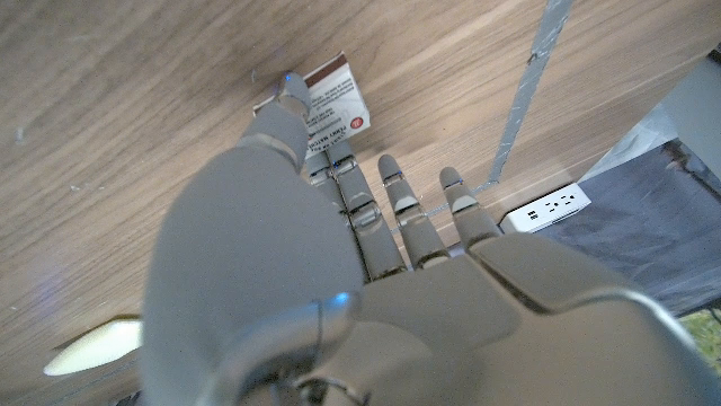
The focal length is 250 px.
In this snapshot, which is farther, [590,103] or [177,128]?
[590,103]

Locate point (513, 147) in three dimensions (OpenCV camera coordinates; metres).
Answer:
(0.177, -0.064, 0.280)

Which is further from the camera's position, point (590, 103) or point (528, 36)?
point (590, 103)

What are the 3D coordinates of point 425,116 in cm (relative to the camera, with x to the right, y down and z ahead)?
(5.3, -6.4, 18.7)

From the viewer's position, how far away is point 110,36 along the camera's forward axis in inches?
3.61

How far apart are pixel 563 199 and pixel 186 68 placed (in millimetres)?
617

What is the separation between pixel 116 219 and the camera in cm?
16.4

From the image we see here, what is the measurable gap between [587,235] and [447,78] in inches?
21.87

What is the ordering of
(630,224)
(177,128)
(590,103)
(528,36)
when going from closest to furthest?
1. (177,128)
2. (528,36)
3. (590,103)
4. (630,224)

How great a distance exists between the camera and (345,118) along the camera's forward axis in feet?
0.462

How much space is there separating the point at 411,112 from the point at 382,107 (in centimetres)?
2.6

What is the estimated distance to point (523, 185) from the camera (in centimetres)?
41.0

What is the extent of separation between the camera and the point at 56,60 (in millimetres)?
92

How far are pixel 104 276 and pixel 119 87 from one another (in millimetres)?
184

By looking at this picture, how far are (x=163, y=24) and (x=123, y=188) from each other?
9.8cm

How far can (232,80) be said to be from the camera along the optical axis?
0.390 feet

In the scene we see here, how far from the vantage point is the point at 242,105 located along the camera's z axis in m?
0.130

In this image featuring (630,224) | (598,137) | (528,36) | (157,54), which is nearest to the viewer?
(157,54)

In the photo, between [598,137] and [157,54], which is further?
[598,137]

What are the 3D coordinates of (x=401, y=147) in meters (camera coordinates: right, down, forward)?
(0.039, -0.047, 0.207)

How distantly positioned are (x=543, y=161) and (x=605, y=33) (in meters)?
0.201

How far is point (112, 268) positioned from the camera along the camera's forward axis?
0.675 feet

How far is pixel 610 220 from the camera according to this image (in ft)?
1.664
